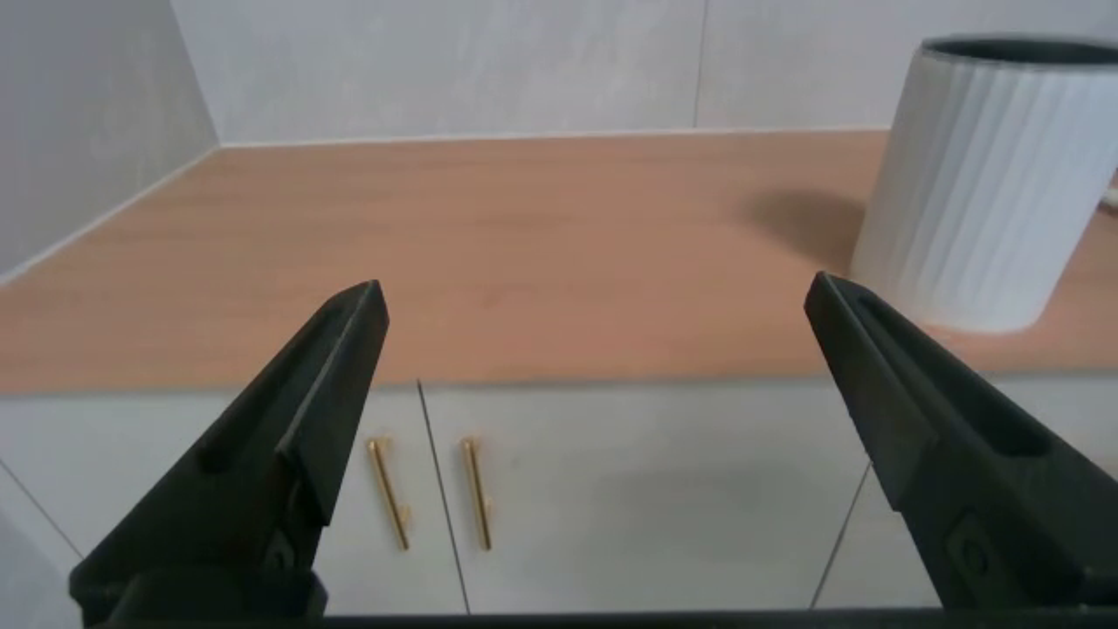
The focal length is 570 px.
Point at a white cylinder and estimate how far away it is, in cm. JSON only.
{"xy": [1000, 165], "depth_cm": 38.6}
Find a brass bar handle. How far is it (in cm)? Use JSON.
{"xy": [378, 444], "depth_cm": 47.9}
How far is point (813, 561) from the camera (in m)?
0.630
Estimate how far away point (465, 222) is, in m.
0.654
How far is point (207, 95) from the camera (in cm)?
87.8
